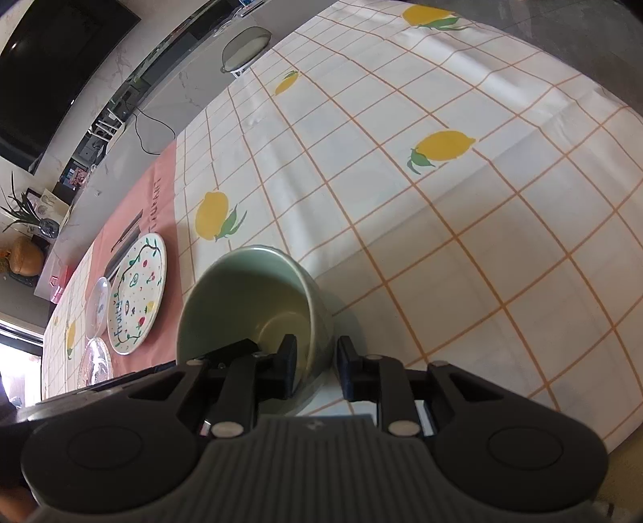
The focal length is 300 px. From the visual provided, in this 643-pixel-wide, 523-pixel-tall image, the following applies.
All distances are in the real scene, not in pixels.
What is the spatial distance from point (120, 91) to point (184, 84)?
1.604ft

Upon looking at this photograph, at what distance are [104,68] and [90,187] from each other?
737mm

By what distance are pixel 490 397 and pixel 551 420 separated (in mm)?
20

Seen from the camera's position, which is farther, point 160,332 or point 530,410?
point 160,332

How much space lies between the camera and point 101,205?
1532mm

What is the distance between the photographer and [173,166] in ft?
1.29

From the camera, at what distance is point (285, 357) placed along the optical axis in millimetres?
104

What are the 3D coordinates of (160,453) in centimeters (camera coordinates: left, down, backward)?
(3.0, 3.5, -4.5)

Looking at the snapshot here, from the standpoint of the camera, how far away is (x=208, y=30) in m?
1.24

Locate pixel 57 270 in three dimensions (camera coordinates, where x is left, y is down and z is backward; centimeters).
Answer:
(196.0, -0.8, -164.9)

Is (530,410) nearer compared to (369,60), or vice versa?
(530,410)

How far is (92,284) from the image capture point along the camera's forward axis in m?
0.43

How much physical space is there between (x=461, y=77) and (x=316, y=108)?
14.2 cm

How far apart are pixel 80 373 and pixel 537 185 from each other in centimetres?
61.7

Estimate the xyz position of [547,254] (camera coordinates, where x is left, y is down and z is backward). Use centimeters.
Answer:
(-12.4, -0.9, -12.8)

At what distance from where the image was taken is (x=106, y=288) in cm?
37.3

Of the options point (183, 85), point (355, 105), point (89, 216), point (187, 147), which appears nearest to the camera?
point (355, 105)

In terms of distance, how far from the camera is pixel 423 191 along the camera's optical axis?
17.9 cm

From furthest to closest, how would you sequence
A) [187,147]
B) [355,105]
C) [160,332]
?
[187,147]
[160,332]
[355,105]

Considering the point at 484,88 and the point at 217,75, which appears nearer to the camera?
the point at 484,88

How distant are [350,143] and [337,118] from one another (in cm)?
4.0

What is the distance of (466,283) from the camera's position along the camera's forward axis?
14.8 centimetres

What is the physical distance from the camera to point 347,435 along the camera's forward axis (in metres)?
0.05
